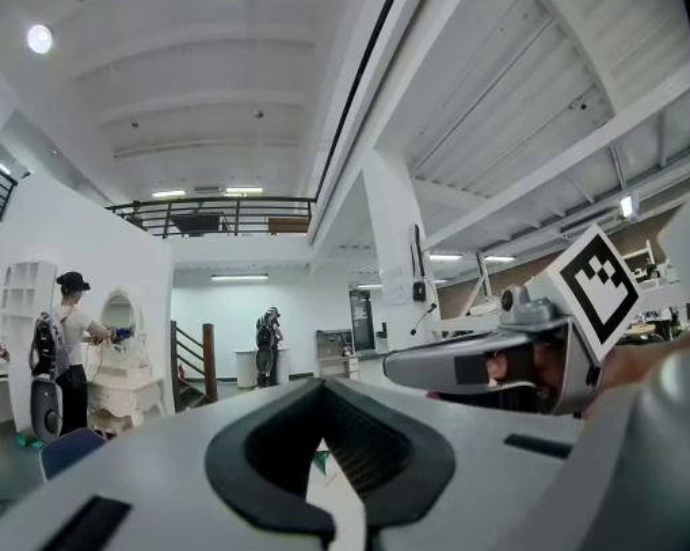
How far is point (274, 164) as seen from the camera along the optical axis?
5.605m

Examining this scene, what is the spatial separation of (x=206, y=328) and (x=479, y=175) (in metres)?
4.301

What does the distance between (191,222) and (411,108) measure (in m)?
4.045

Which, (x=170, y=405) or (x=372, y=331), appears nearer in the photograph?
(x=170, y=405)

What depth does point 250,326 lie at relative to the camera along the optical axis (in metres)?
4.152

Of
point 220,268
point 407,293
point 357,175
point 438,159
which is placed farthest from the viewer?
point 220,268

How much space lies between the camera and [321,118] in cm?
340.8

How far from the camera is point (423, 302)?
3.563 ft

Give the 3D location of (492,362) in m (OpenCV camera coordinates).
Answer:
(0.093, 0.052, 0.108)

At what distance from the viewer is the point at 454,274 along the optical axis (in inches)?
231.25

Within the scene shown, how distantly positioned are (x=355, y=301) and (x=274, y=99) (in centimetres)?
580.5

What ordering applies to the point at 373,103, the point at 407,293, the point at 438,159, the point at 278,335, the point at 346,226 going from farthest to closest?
the point at 278,335 > the point at 346,226 > the point at 438,159 > the point at 373,103 > the point at 407,293

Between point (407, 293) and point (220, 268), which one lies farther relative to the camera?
point (220, 268)

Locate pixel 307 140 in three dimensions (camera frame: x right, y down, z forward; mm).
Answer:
(-860, -3328, 4438)

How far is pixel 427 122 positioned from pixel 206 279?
4784 mm

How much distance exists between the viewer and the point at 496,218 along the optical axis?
78.6cm

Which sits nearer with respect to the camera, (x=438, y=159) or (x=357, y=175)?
(x=357, y=175)

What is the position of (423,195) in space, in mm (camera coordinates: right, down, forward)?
(864, -870, 2116)

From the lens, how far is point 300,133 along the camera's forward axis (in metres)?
4.750

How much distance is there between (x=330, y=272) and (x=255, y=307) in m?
1.988

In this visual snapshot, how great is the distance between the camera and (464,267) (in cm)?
553.1

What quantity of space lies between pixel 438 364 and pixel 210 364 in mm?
3605

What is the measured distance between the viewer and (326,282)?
498.9 cm
